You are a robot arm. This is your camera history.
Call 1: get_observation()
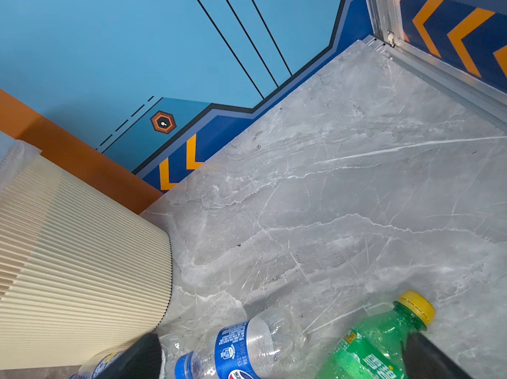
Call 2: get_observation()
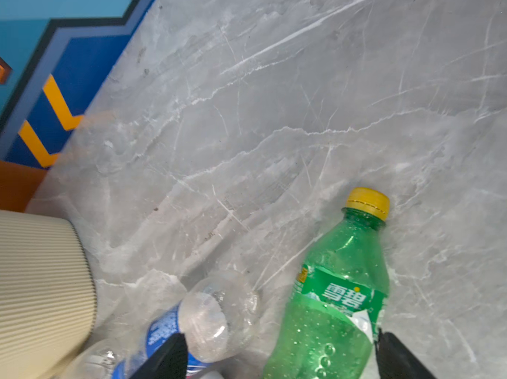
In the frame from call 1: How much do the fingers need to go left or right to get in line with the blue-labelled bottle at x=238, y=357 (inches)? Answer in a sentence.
The left-right offset of the blue-labelled bottle at x=238, y=357 with respect to the end effector is 1.6 inches to the left.
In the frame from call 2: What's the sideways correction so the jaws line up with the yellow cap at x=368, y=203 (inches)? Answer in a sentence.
With respect to the gripper tips, the lateral displacement of the yellow cap at x=368, y=203 is 2.5 inches to the right.
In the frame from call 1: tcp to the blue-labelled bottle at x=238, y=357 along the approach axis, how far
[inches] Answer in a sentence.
The axial distance from the jaws to the blue-labelled bottle at x=238, y=357 is 3.9 inches.
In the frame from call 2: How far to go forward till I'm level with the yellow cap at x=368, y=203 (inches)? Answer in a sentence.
The remaining forward travel before the fingers are even with the yellow cap at x=368, y=203 is 3.8 inches.
